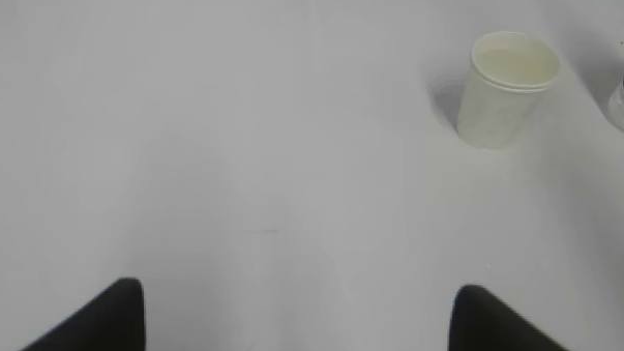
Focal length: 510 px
sideways move to the cup: right by 17.2 cm
forward gap from the fingertips along the gripper's axis to the cup: 30.8 cm
the cup up/down offset (gripper frame): up by 0.3 cm
